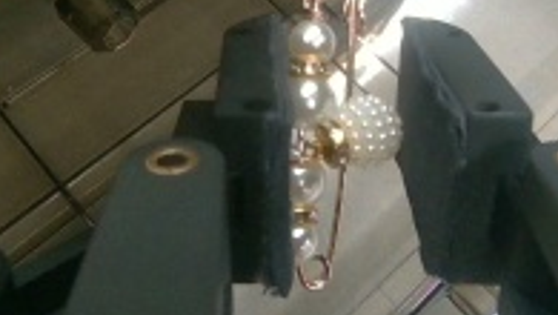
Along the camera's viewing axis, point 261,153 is 78 mm out.
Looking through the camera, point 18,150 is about 131 mm away.
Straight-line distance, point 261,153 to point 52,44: 53 mm.
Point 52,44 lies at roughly 110 mm from the camera.
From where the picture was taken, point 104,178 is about 148 mm away.
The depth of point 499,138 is 75 mm.
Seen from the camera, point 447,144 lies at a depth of 80 mm.
